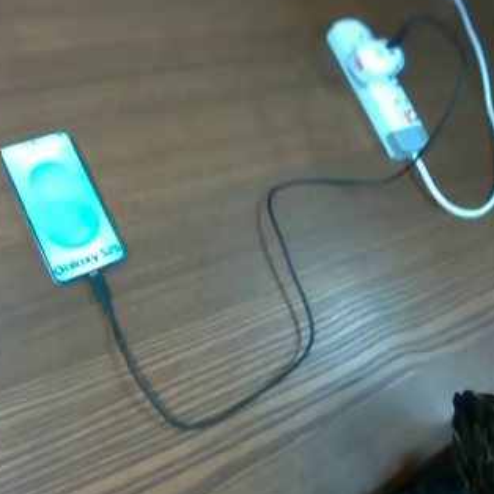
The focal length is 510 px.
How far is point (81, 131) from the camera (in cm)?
52.5
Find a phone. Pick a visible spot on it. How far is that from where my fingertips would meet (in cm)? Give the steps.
Where the fingertips would meet: pixel (224, 414), depth ~ 9.5 cm
Phone: pixel (73, 225), depth ~ 47.6 cm
Forward = object depth - fingertip depth = 47.6 - 9.5 = 38.1 cm
Right of the fingertips ~ -14.5 cm
Down from the fingertips ~ -4.2 cm
Distance = sqrt(forward**2 + right**2 + down**2) = sqrt(38.1**2 + (-14.5)**2 + (-4.2)**2) = 41.0 cm
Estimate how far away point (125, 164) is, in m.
0.528
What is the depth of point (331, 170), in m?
0.619
